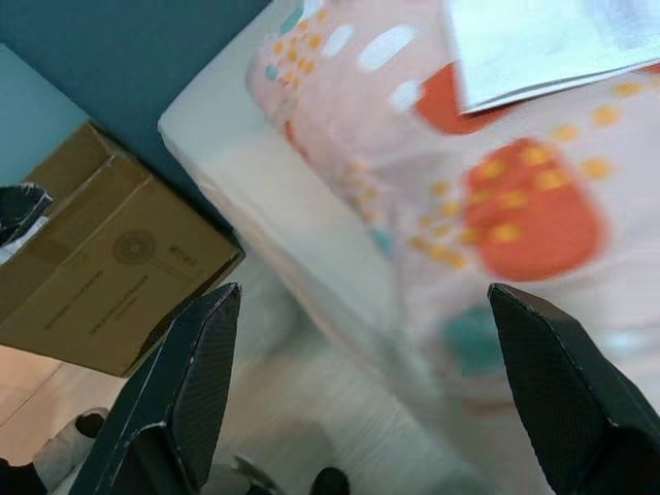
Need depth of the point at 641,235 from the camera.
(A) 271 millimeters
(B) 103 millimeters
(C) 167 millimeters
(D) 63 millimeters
C
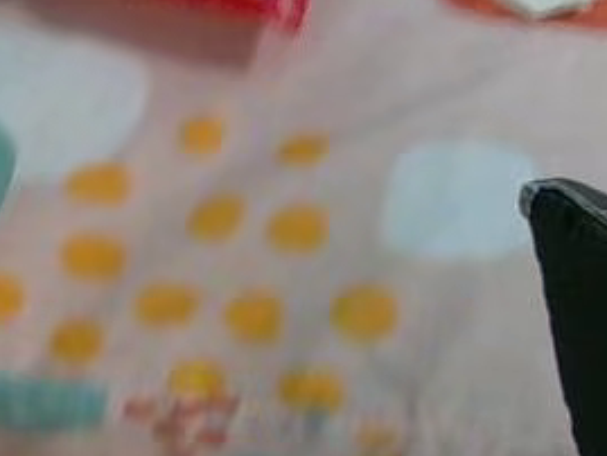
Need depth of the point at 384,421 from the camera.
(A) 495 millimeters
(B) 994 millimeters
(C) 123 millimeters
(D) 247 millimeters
D
